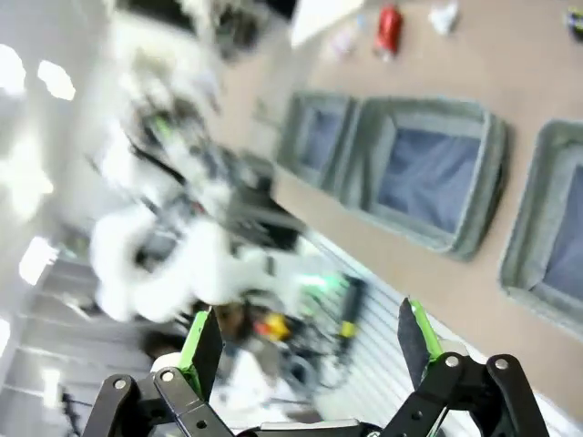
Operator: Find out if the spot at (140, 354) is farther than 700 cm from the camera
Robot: no
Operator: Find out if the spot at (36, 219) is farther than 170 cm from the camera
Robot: yes
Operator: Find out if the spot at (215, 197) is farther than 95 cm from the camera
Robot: yes
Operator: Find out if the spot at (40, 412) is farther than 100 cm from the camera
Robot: yes
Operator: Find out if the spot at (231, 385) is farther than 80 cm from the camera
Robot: yes
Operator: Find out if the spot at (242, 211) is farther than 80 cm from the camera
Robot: yes
